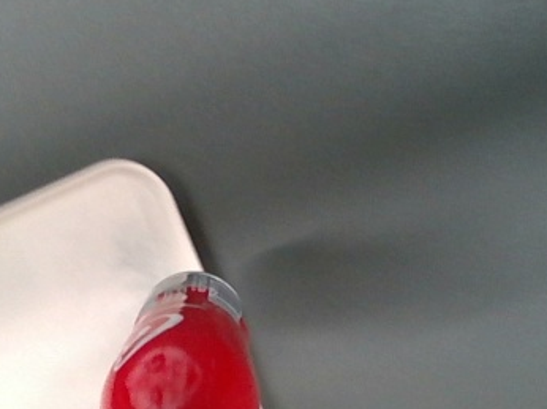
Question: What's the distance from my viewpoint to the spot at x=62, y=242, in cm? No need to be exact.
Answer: I'd estimate 37 cm.

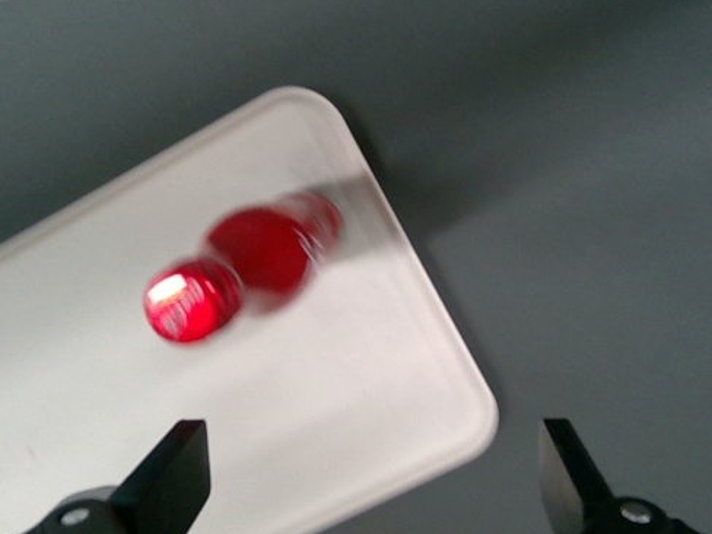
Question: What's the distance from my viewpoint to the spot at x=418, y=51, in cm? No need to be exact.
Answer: I'd estimate 33 cm.

